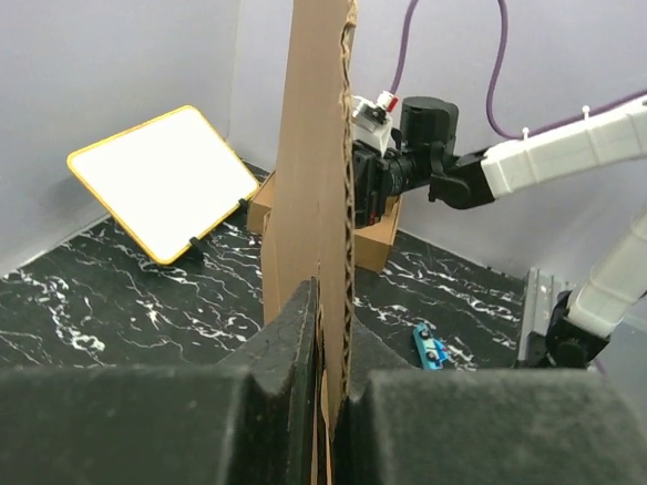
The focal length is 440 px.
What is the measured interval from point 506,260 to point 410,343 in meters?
0.354

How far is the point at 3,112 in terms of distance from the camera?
1.830 ft

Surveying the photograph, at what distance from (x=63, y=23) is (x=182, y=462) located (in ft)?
2.369

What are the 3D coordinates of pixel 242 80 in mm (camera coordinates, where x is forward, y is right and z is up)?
(967, -182, 364)

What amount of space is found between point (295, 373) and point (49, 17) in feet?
2.237

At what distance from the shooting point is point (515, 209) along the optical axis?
83.0 centimetres

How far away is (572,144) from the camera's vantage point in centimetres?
46.6

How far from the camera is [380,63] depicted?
2.640 ft

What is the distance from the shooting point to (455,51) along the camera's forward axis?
2.411ft

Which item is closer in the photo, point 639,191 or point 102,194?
point 102,194

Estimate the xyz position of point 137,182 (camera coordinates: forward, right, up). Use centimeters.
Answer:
(67.9, -29.1, 9.5)

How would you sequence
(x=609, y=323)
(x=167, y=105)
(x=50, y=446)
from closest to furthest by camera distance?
(x=50, y=446), (x=609, y=323), (x=167, y=105)

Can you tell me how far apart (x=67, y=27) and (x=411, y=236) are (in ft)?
2.212

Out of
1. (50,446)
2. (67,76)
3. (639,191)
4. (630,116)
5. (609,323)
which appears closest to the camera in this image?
(50,446)

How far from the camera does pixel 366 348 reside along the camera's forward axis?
89 mm

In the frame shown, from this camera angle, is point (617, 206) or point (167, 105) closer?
point (617, 206)

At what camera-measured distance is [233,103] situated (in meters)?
1.008

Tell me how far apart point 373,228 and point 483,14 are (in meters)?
0.391

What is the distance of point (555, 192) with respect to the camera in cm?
78.2

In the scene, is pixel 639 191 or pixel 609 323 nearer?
pixel 609 323

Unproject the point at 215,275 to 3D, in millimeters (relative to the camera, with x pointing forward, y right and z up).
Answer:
(695, -172, -52)

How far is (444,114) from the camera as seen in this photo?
53.4 centimetres

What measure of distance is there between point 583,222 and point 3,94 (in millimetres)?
929
